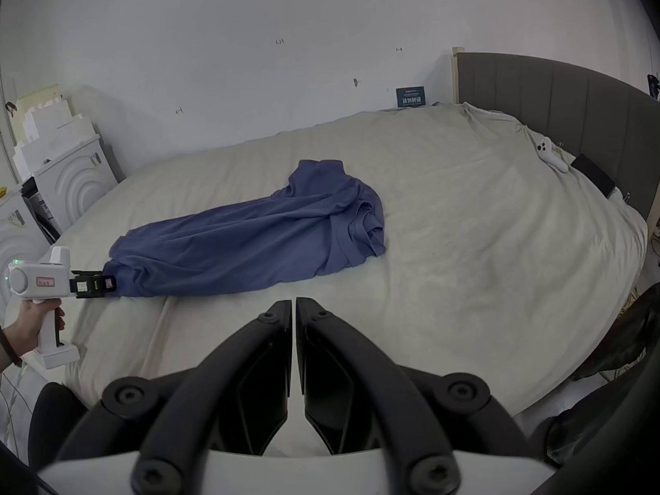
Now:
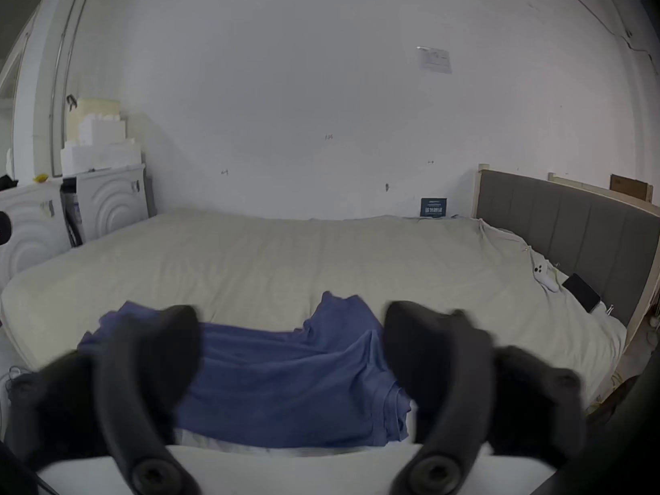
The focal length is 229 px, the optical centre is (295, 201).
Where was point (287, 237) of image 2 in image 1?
[255, 154]
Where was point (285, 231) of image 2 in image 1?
[253, 149]
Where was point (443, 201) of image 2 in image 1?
[420, 89]
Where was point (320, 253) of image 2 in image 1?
[292, 159]
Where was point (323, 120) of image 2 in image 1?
[270, 26]
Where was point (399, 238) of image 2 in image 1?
[379, 129]
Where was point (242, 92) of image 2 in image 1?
[176, 24]
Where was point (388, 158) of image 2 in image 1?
[350, 51]
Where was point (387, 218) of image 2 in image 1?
[362, 115]
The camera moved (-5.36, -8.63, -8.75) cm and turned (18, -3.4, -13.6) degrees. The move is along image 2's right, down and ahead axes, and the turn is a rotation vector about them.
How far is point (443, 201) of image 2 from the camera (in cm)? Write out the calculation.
In image 1: (420, 89)
Lens distortion: too large to triangulate
Estimated depth ≈ 122.2 cm
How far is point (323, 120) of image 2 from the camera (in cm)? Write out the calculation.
In image 1: (270, 26)
Lens distortion: too large to triangulate
Estimated depth ≈ 124.8 cm
